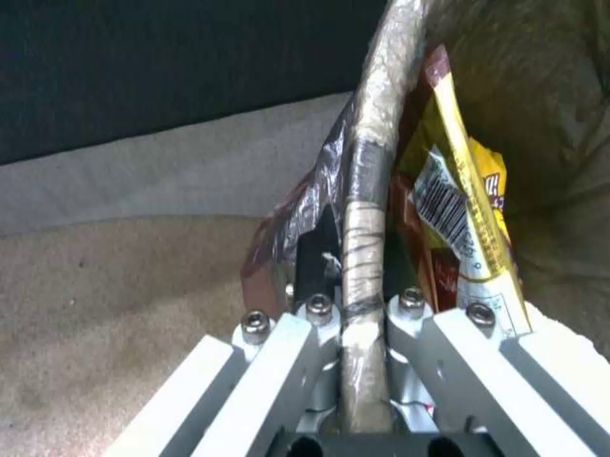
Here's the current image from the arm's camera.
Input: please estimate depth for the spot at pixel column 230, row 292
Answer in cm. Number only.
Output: 38.8
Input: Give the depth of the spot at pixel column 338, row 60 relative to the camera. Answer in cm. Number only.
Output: 25.1
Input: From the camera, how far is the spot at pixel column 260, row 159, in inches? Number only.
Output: 13.9
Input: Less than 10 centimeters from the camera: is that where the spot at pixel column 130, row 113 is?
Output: no
